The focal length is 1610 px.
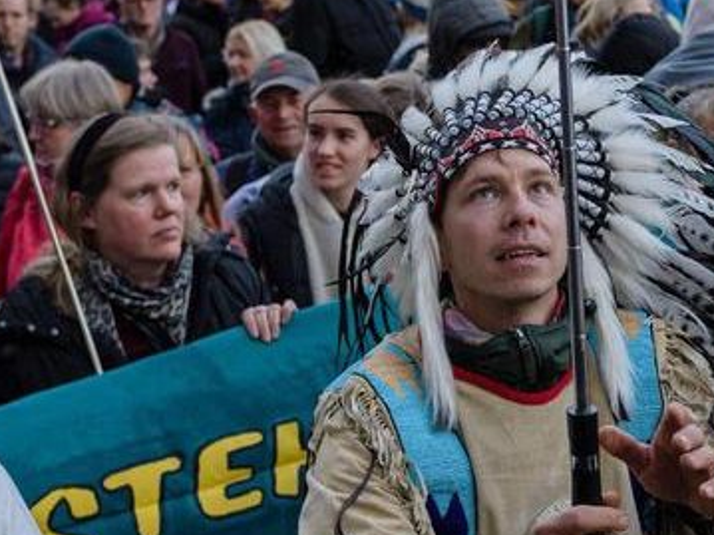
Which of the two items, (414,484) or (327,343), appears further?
(327,343)

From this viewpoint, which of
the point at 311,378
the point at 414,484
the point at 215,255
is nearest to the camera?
the point at 414,484

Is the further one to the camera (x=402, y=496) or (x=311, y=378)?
(x=311, y=378)

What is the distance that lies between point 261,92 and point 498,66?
3.30 m

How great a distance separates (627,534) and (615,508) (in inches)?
16.9

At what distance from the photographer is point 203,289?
3.94 metres

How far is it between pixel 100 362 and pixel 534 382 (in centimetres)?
156

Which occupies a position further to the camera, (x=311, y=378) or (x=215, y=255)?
(x=215, y=255)

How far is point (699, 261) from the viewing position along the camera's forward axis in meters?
2.56

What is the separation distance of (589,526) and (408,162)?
87 cm

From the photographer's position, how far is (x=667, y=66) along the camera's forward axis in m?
5.02

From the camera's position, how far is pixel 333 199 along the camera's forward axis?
4687mm

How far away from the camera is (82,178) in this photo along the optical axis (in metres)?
3.87

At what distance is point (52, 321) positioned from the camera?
3.75m

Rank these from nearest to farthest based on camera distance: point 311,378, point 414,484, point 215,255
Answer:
point 414,484 → point 311,378 → point 215,255

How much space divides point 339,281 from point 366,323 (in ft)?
0.28

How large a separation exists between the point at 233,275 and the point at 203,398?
0.79 meters

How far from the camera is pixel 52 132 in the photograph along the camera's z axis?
5.71 m

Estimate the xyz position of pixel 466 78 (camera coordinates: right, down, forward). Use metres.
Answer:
(0.18, -0.30, 2.59)

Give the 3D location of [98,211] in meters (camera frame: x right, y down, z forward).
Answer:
(-0.59, -0.13, 3.85)

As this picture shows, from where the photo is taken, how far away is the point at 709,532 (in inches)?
86.5

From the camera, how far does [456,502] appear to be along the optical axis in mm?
2315

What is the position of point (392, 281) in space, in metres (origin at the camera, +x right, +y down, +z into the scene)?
(0.06, 0.02, 2.62)
